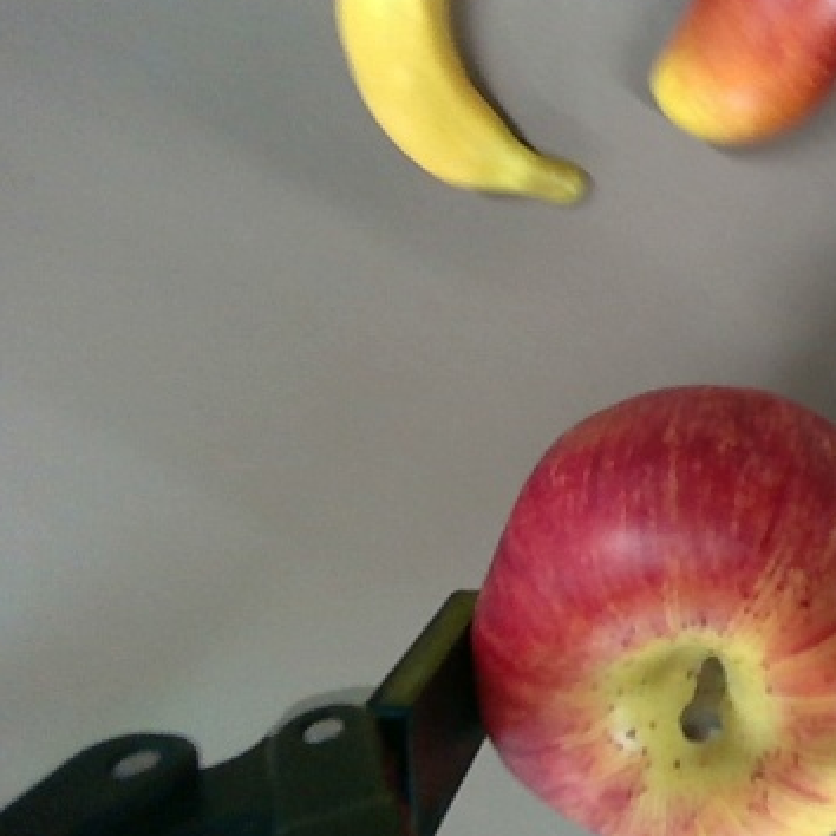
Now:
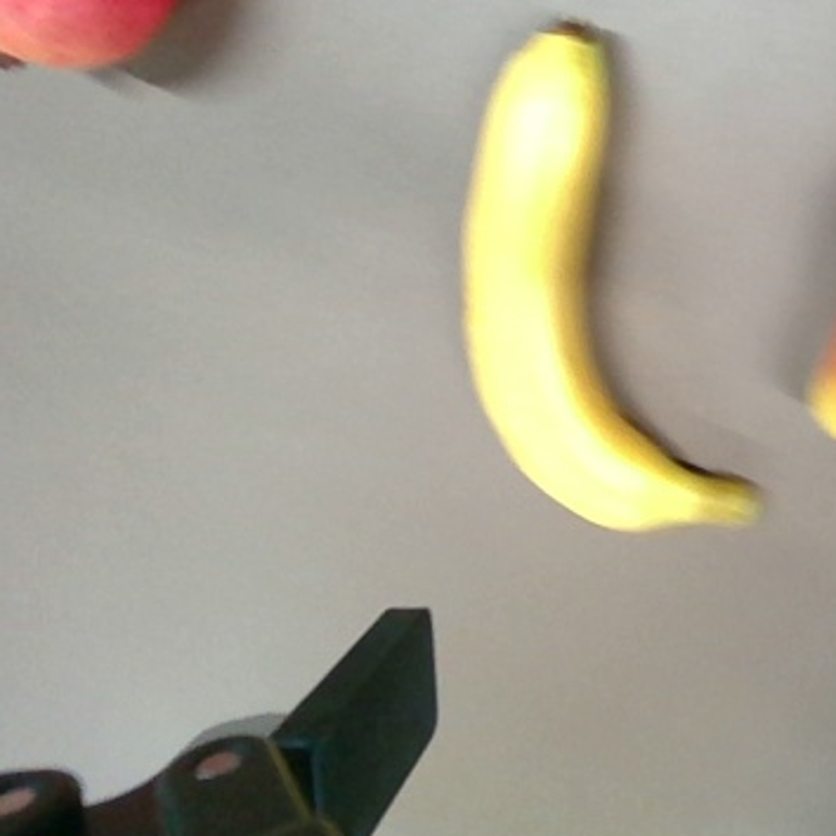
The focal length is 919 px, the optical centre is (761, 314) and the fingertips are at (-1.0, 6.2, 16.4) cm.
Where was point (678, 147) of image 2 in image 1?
out of view
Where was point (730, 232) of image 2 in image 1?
out of view
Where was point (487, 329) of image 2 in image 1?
out of view
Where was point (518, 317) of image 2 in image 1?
out of view
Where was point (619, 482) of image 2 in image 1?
[457, 136]
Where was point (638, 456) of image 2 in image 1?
[479, 115]
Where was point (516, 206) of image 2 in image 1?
out of view
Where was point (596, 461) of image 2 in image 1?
[439, 109]
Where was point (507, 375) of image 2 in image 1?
[367, 5]
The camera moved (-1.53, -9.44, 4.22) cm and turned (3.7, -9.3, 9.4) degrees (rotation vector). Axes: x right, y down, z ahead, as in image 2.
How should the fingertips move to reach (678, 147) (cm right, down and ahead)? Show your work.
Same point in image 1: out of view, so can't triangulate
Estimated depth ≈ 33.7 cm
Right of the camera = (x − centre x) × depth ÷ focal length = (678 − 761) × 33.7 ÷ 919 = -3.0 cm
Down from the camera = (y − centre y) × depth ÷ focal length = (147 − 314) × 33.7 ÷ 919 = -6.1 cm
From the fingertips = (right, down, depth) − fingertips = (-3.0, -6.1, 33.7) − (-1.0, 6.2, 16.4) = (-2.0, -12.3, 17.3) cm
Would closing now pinch that exact spot? no
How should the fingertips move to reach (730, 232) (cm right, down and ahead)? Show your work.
Same point in image 1: out of view, so can't triangulate
Estimated depth ≈ 34.2 cm
Right of the camera = (x − centre x) × depth ÷ focal length = (730 − 761) × 34.2 ÷ 919 = -1.2 cm
Down from the camera = (y − centre y) × depth ÷ focal length = (232 − 314) × 34.2 ÷ 919 = -3.1 cm
From the fingertips = (right, down, depth) − fingertips = (-1.2, -3.1, 34.2) − (-1.0, 6.2, 16.4) = (-0.2, -9.3, 17.8) cm
Would closing now pinch that exact spot? no
